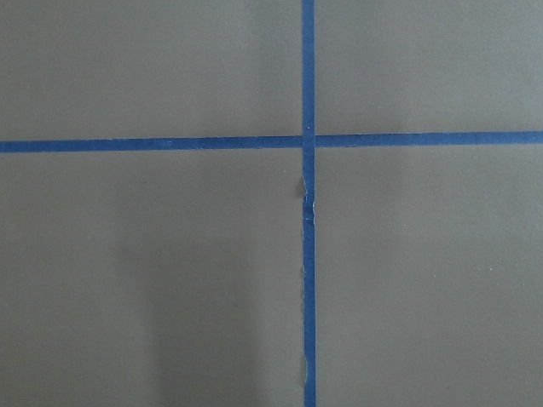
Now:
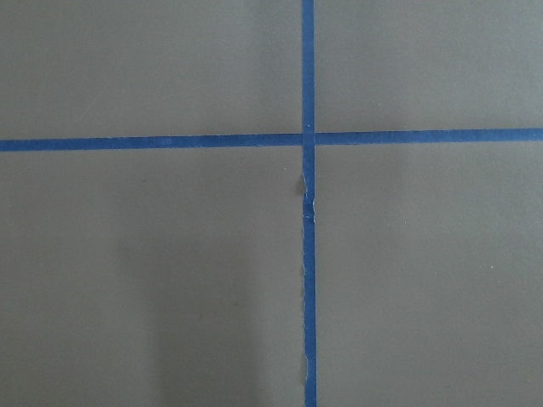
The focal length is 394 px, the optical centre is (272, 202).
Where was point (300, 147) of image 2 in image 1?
[300, 149]
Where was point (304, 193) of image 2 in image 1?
[304, 195]
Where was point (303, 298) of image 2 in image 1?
[302, 300]
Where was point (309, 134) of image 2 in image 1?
[309, 136]
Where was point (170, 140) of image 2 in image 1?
[171, 141]
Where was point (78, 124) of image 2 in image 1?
[79, 126]
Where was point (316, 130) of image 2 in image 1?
[316, 133]
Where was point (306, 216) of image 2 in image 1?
[306, 218]
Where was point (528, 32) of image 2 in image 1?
[527, 36]
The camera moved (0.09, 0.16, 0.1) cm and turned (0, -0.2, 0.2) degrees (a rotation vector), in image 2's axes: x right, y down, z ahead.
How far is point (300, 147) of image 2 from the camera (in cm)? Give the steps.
In image 1: (300, 149)
Lens distortion: small
With the camera's turn undone = (300, 149) rotated by (0, 0.2, -0.2) degrees = (301, 149)
Parallax in y = 149 - 147 = 2 px, too small to triangulate
Depth ≈ 33.3 cm
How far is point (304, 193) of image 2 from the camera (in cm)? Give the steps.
In image 1: (304, 195)
Lens distortion: small
With the camera's turn undone = (304, 195) rotated by (0, 0.2, -0.2) degrees = (305, 195)
Parallax in y = 195 - 193 = 2 px, too small to triangulate
Depth ≈ 33.3 cm
